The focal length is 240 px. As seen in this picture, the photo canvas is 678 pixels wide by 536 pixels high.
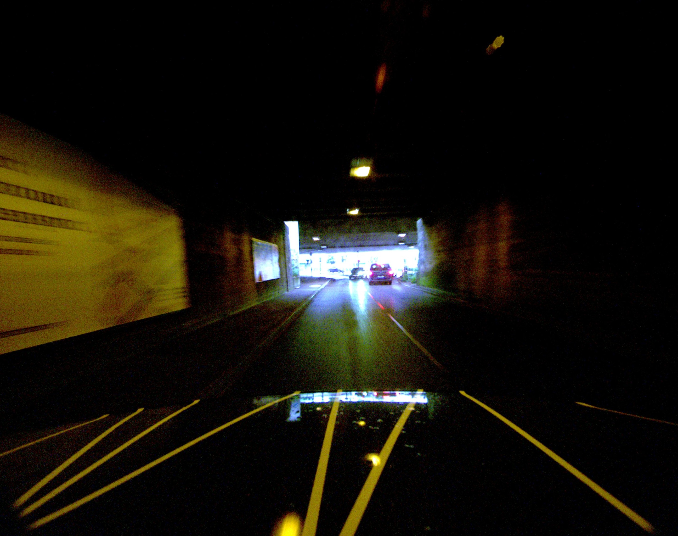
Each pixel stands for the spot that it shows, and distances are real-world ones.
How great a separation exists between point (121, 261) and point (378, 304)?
871cm

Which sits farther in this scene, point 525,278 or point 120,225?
point 525,278

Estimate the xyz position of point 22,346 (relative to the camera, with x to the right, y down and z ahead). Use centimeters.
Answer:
(-346, 83, 259)

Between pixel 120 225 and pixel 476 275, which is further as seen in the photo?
pixel 476 275

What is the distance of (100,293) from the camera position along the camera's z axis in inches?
136

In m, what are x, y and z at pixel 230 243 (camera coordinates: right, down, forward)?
(-3.57, -0.89, 7.75)

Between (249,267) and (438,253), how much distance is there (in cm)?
958

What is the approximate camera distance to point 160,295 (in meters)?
4.57

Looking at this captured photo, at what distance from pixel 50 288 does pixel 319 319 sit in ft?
19.1

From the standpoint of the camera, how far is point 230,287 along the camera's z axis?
24.5 feet

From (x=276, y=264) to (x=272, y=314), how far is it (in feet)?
16.5

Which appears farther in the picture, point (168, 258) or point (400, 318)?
point (400, 318)

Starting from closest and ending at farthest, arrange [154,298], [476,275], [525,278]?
[154,298] < [525,278] < [476,275]

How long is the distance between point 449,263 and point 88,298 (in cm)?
1197

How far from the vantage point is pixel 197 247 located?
5.91 metres

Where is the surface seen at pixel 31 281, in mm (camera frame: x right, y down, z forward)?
(-3501, 125, 2701)

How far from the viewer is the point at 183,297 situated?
5207 millimetres

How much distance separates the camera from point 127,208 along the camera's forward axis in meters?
3.99

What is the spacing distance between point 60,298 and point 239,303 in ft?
16.6

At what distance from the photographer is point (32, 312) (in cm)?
269

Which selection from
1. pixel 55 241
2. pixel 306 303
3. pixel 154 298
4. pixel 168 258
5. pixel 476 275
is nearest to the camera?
pixel 55 241

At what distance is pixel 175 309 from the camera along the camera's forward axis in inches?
194

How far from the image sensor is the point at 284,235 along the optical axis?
576 inches
